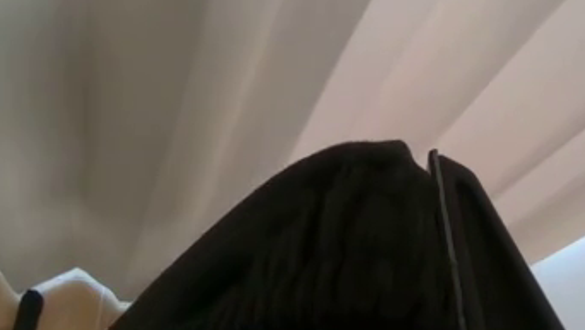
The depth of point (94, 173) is 89.6cm.
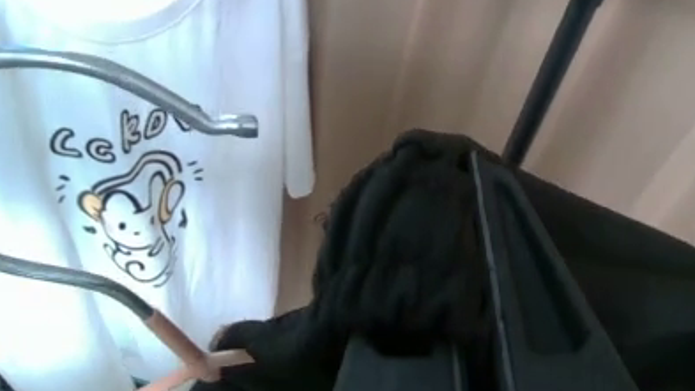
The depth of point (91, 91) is 55.4cm.
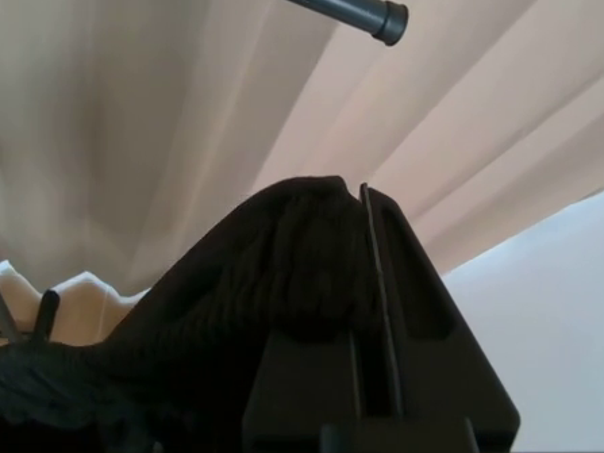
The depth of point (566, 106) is 64.5cm.
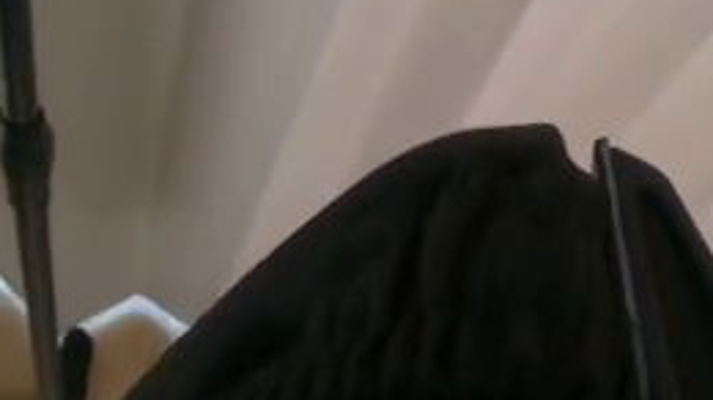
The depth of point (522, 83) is 88.1cm.
